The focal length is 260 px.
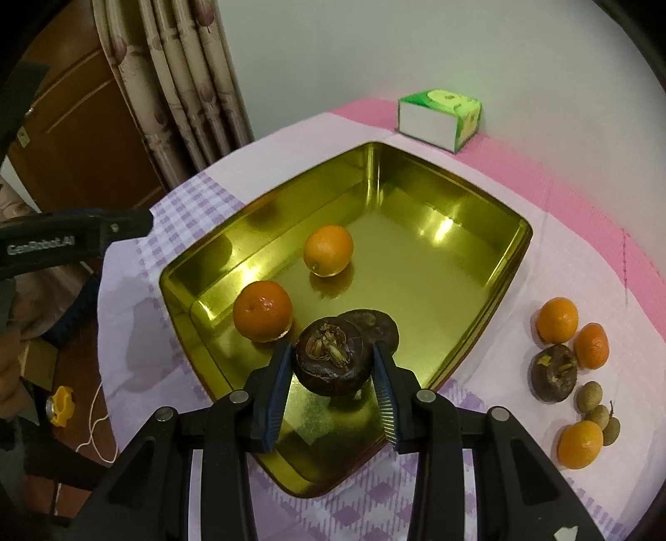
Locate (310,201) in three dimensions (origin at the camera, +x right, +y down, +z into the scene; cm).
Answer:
(-2.0, -7.4, 22.6)

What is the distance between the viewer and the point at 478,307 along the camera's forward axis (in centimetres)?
17.1

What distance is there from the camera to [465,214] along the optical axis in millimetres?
203

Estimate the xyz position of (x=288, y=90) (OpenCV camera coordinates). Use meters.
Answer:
(-0.131, -0.579, 0.608)

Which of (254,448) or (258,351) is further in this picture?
(258,351)

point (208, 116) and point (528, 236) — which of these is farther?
point (208, 116)

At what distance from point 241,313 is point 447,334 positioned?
13.7 cm

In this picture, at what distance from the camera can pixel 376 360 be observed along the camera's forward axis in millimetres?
106

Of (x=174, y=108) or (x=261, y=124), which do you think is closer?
(x=174, y=108)

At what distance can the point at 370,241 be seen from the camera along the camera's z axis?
0.21 metres

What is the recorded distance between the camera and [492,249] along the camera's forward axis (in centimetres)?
19.8

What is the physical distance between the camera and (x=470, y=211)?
196 mm

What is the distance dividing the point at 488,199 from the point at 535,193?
0.548 ft

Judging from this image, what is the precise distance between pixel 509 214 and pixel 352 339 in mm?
161

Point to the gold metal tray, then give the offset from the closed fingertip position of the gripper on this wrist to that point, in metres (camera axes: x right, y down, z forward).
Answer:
[491,308], offset (0.088, -0.022, -0.006)

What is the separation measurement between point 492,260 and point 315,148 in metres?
0.26

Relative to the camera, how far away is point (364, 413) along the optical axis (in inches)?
5.54

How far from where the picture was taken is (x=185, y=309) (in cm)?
17.9

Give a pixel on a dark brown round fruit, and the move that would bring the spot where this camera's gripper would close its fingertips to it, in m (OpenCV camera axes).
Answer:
(333,361), offset (0.000, -0.002, -0.022)
